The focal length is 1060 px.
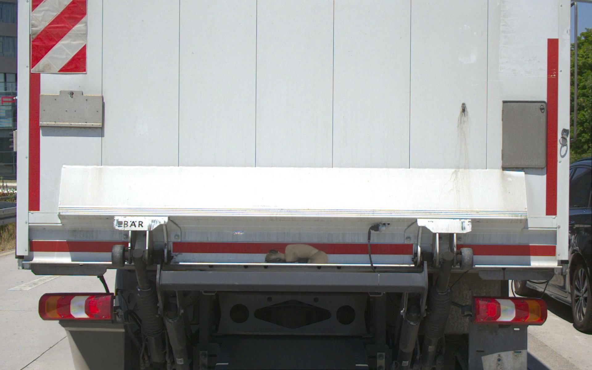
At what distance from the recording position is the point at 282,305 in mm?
5308

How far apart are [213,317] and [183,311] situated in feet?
5.77

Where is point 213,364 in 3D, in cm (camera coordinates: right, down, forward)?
(-40, 91, 527)

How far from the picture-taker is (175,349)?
4981mm

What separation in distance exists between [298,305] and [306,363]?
0.30 meters

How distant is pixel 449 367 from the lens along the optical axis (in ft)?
16.2

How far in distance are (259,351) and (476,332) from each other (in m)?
1.36

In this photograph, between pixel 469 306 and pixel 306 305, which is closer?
pixel 306 305

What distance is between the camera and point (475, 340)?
5.07 metres

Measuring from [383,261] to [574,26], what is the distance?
1.36 m

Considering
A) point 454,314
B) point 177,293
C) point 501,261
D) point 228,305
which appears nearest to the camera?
point 501,261

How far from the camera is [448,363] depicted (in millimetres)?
4936

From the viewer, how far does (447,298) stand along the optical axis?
5872 mm

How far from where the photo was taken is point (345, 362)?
527cm

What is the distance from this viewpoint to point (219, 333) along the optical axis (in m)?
5.55

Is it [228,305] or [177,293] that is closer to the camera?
[228,305]

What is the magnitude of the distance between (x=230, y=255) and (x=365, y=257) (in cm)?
61

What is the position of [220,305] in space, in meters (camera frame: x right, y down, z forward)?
(-0.37, 0.62, 5.28)

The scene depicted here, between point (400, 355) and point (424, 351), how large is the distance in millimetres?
165

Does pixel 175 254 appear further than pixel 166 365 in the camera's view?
No

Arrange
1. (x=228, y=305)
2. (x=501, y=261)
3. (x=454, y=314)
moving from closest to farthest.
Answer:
(x=501, y=261), (x=228, y=305), (x=454, y=314)

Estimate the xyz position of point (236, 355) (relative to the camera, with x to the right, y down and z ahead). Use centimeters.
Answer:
(-28, 85, 517)

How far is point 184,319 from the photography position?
7.00 meters
